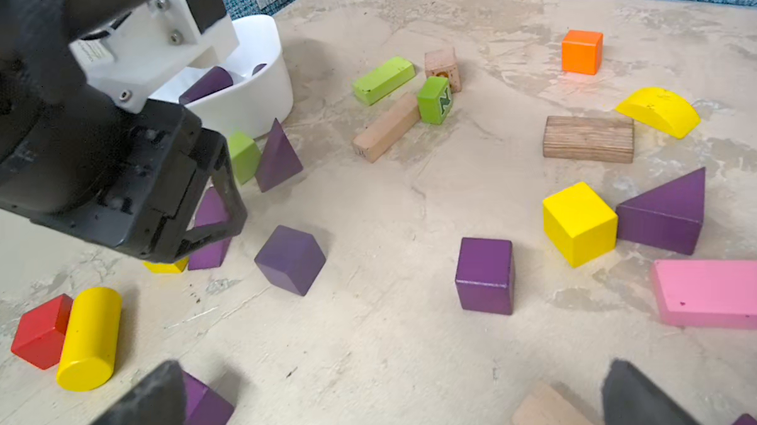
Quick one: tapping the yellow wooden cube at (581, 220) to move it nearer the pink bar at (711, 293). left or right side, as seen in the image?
left
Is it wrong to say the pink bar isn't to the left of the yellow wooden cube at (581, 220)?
no
